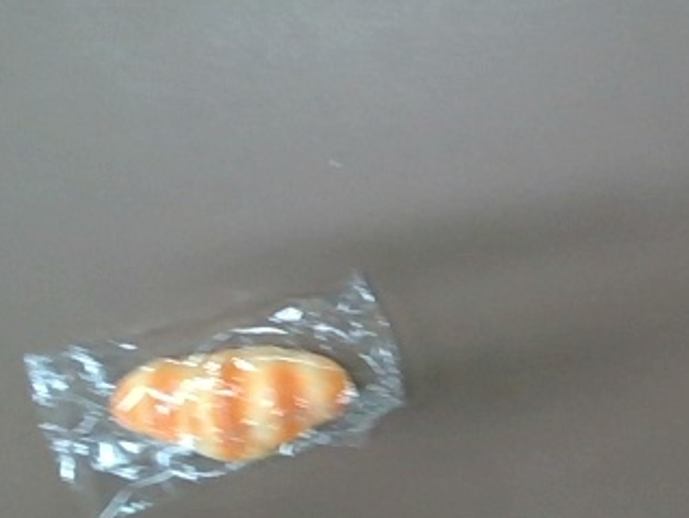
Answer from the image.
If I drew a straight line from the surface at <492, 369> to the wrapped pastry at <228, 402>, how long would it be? Around 0.150 m.
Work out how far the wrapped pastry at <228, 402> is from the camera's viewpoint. Around 0.454 m.
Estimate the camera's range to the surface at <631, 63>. Around 0.442 m.
